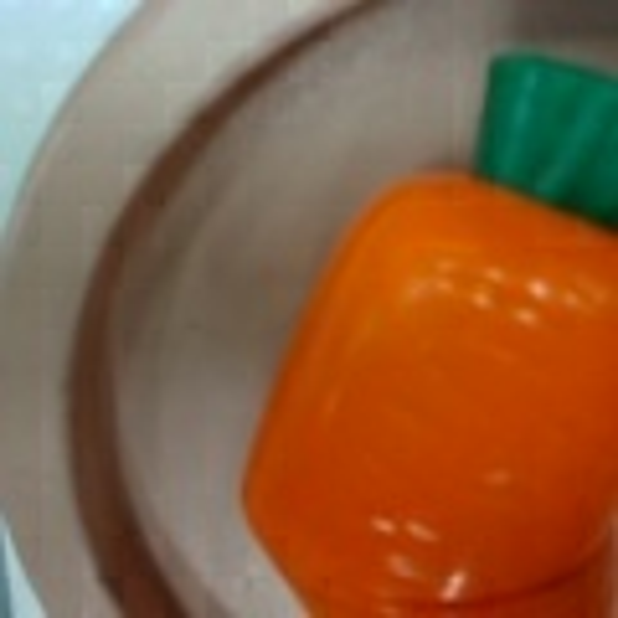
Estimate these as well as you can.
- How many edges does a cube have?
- Twelve edges
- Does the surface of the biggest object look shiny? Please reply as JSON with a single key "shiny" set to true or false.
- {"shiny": true}
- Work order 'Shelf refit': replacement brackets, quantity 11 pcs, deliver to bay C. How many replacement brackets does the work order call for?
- 11 pcs
- For the point at (496, 589) and the point at (151, 260), which is farther from the camera? Answer in a sentence.
- Of the point at (496, 589) and the point at (151, 260), the one sitting further away is the point at (151, 260).
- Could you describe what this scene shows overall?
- A shiny orange toy carrot with a green top rests in a round, brownish-grey dish with a darker brown ring. The view is close and slightly blurry, with a pale surface showing at the left corners.
- Of the point at (157, 321) and the orange toy carrot at (440, 414), which lies nearer to the camera? Answer in a sentence.
- Depth-wise, of the point at (157, 321) and the orange toy carrot at (440, 414), the nearer is the orange toy carrot.
- How far off is the point at (507, 502) from the point at (157, 321) (centimeters)? Answer in a sentence.
- The Euclidean distance from the point at (157, 321) to the point at (507, 502) measures 5.1 centimeters.
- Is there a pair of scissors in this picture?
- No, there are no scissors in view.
- If I'm looking through this camera, how far away is the point at (141, 357) (centimeters)? Tell me briefly.
- The point at (141, 357) sits 9.7 centimeters from the camera.
